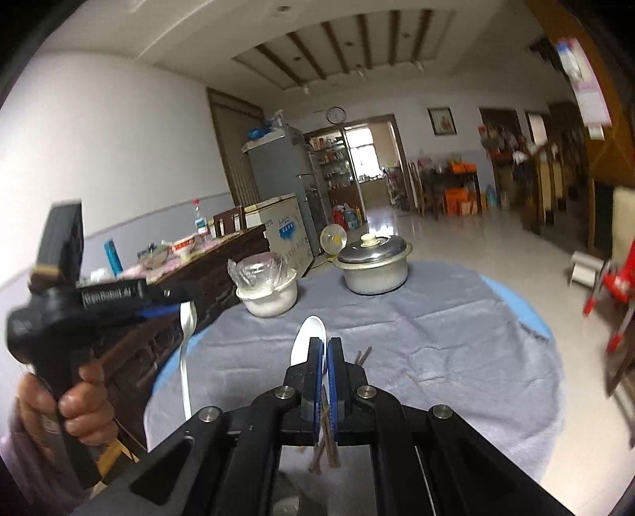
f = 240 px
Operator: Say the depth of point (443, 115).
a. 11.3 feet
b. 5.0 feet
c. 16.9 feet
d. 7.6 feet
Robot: a. 11.3 feet
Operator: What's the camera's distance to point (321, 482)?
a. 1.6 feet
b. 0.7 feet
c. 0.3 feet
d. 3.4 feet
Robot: b. 0.7 feet
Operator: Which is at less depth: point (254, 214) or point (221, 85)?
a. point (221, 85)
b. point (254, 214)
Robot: b. point (254, 214)
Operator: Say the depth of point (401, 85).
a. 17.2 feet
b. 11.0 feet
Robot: b. 11.0 feet
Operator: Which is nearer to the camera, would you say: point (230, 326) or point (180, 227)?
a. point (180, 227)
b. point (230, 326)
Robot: b. point (230, 326)
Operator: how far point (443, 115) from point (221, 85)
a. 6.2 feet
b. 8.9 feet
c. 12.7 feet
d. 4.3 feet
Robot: c. 12.7 feet
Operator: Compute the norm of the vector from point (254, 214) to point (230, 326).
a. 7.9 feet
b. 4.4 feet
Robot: b. 4.4 feet
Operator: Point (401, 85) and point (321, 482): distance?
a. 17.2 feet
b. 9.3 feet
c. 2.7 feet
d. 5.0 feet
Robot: a. 17.2 feet
